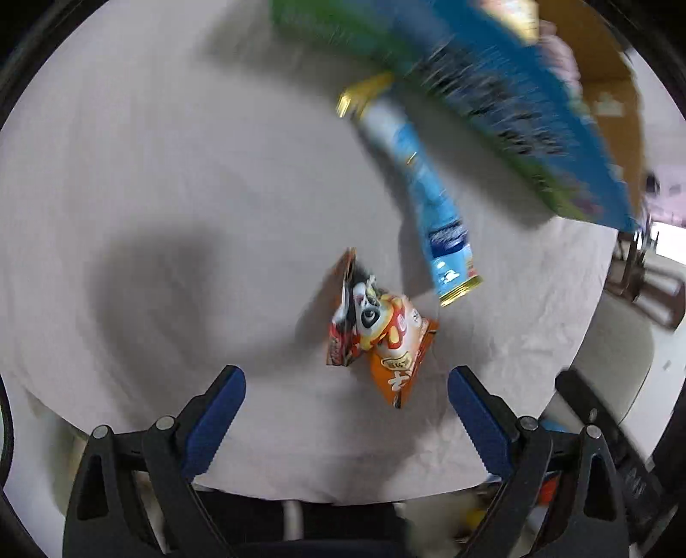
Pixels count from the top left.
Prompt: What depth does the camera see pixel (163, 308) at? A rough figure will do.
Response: approx. 16 centimeters

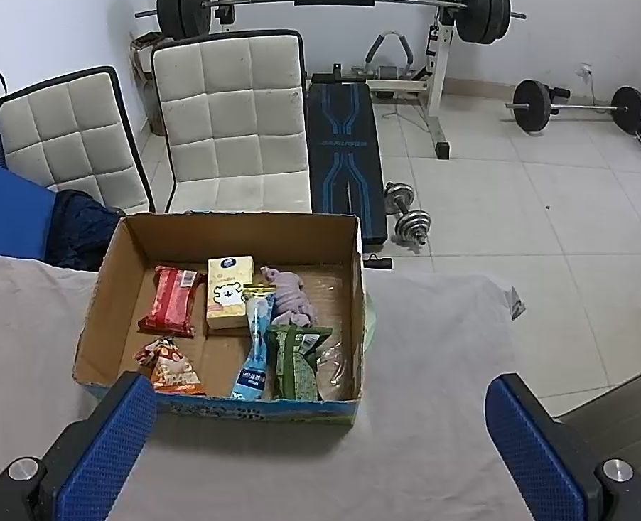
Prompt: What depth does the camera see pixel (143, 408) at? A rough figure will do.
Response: approx. 11 centimeters

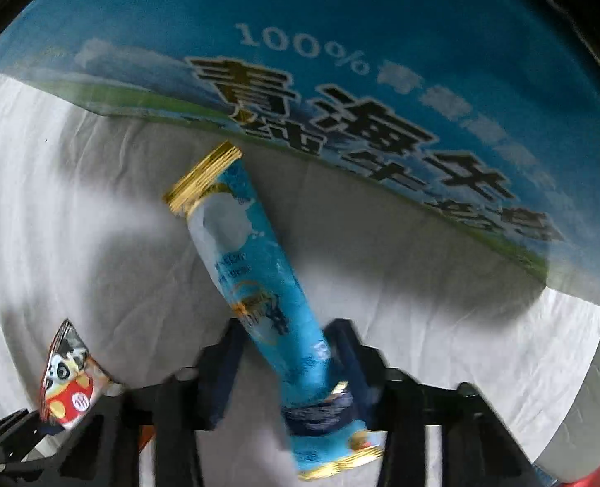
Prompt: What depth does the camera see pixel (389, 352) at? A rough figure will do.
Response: approx. 13 centimeters

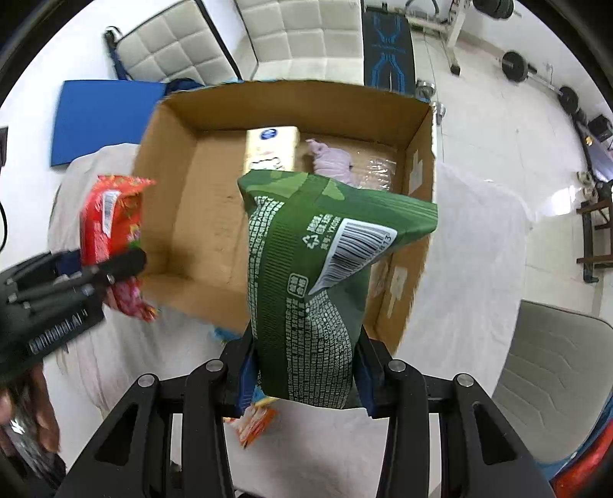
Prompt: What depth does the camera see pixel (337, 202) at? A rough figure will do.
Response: approx. 8 centimeters

